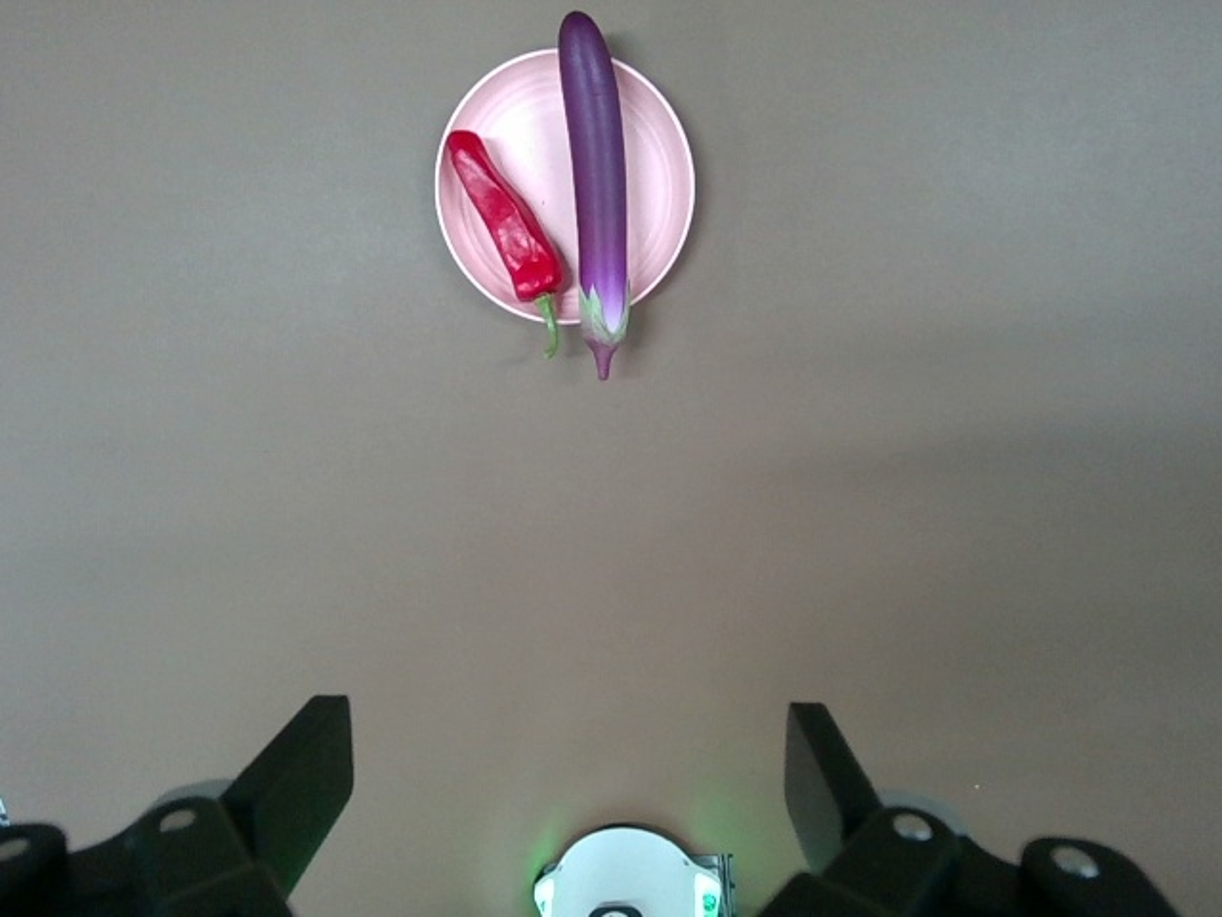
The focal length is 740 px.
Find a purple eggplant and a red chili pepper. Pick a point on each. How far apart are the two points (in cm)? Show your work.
Purple eggplant: at (587, 75), depth ≈ 50.7 cm
Red chili pepper: at (524, 247), depth ≈ 55.0 cm
Difference across the image ≈ 11.7 cm
Depth difference = 55.0 − 50.7 = 4.3 cm
Distance = √(difference across the image² + depth difference²) = √(11.7² + 4.3²) = 12.5 cm
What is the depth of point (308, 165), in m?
0.590
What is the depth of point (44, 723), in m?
0.742
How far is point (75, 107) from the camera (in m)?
0.588
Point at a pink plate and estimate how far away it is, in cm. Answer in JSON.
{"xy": [516, 106], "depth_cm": 56.1}
